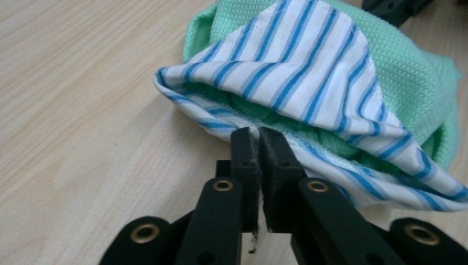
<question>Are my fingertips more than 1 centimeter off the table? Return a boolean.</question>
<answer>true</answer>
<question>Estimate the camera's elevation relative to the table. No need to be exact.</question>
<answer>13 centimeters</answer>
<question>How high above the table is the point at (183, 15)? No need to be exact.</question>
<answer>0 centimeters</answer>
